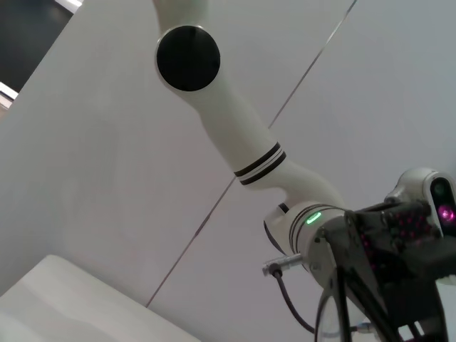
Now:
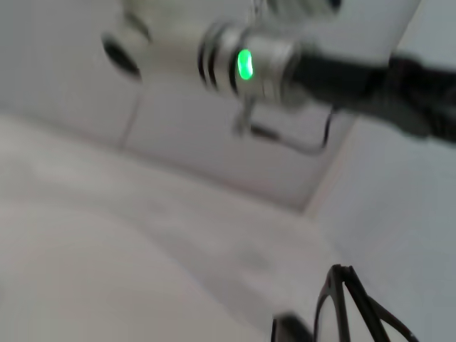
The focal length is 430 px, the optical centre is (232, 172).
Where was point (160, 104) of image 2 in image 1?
[197, 263]
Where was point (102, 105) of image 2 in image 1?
[148, 255]
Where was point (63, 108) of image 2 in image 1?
[115, 253]
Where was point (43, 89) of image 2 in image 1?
[103, 234]
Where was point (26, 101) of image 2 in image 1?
[87, 242]
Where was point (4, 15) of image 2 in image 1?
[93, 172]
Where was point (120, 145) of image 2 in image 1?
[153, 294]
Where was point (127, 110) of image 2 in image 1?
[167, 264]
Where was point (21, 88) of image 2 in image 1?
[86, 231]
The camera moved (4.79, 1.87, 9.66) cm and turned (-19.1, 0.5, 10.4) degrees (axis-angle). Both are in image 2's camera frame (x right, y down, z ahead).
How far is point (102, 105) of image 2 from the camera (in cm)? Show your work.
Match in image 1: (148, 255)
Lens distortion: small
Corrected for the turn = (148, 255) rotated by (19.1, -0.5, -10.4) degrees = (148, 125)
Shift in x = 148 − 102 = 46 px
Pixels from centre = 148 − 232 = -84 px
Depth = (focal length × move right − pixels from centre × move ahead) / shift = (430 × 4.79 − (-84) × 9.66) / 46 = (2059.7 − (-811.44)) / 46 = 2871.14 / 46 = 62.4 cm
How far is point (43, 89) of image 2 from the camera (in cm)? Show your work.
Match in image 1: (103, 234)
Lens distortion: small
Corrected for the turn = (103, 234) rotated by (19.1, -0.5, -10.4) degrees = (99, 113)
Shift in x = 99 − 43 = 56 px
Pixels from centre = 99 − 232 = -133 px
Depth = (focal length × move right − pixels from centre × move ahead) / shift = (430 × 4.79 − (-133) × 9.66) / 56 = (2059.7 − (-1284.78)) / 56 = 3344.48 / 56 = 59.7 cm
